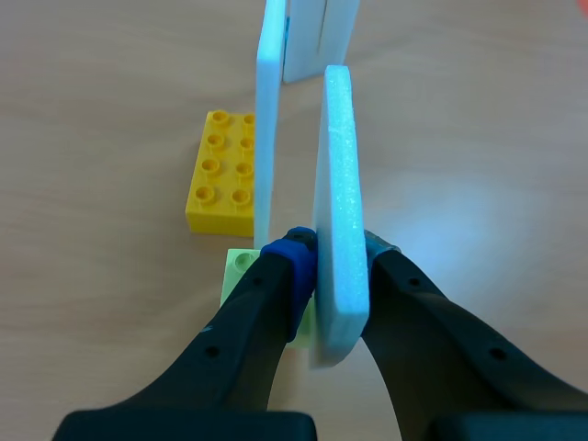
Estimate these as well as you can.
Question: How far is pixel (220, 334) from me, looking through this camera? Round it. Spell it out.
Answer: Three inches

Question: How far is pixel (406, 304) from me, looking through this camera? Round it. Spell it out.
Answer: Three inches

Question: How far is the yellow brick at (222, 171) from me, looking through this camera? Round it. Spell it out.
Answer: Seven inches

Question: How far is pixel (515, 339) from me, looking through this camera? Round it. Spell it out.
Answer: Six inches

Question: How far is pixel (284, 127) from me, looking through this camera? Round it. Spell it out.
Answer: Eight inches

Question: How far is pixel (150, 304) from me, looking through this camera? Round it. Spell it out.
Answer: Six inches

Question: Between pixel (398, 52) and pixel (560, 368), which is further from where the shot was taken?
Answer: Pixel (398, 52)

